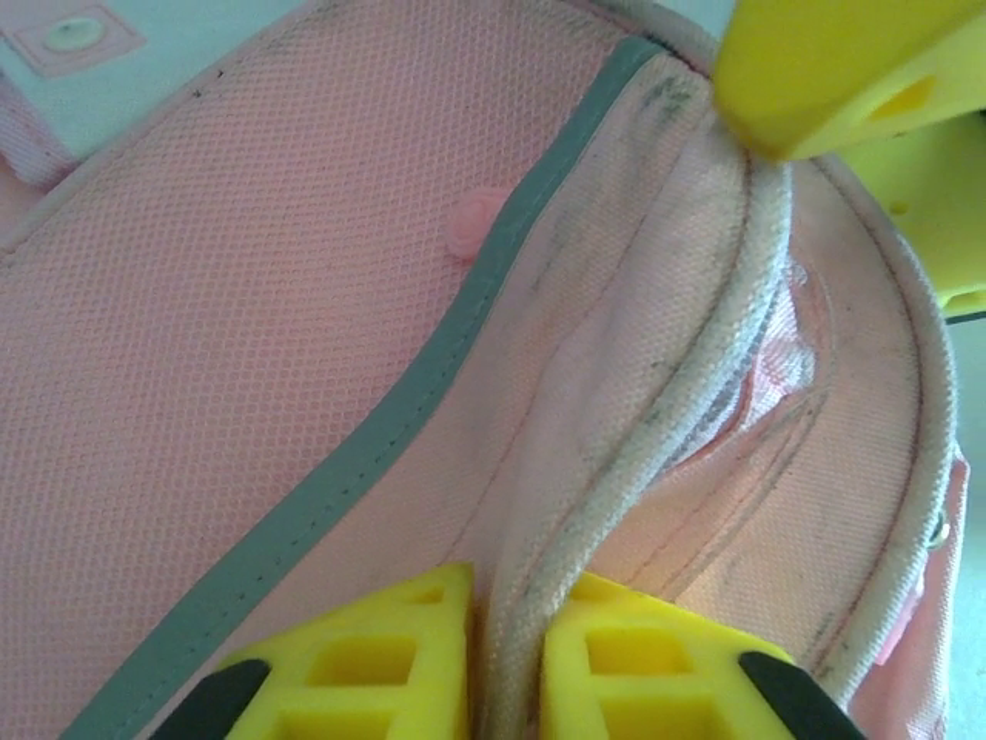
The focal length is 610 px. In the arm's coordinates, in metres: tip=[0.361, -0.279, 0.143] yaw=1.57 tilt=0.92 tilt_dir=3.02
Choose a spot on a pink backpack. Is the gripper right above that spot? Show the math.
Pink backpack: pixel (439, 284)
Where the gripper would land: (505, 591)
Offset right in the picture ≈ -0.011 m
Offset up in the picture ≈ 0.059 m
Picture right, in the arm's axes = (cos(yaw), sin(yaw)) = (cos(1.57), sin(1.57)) = (0.001, 1.000)
Picture up, in the arm's axes = (-sin(yaw), cos(yaw)) = (-1.000, 0.001)
Move = offset right × picture right + offset up × picture up = -0.011 × (0.001, 1.000) + 0.059 × (-1.000, 0.001) = (-0.059, -0.011) m
New position = tip + move = (0.361, -0.279) + (-0.059, -0.011) = (0.302, -0.290) m
Distance to move = √((-0.059)² + (-0.011)²) = 0.060 m
Lined up (within 0.02 m)? 0.060 ≥ 0.02, so no
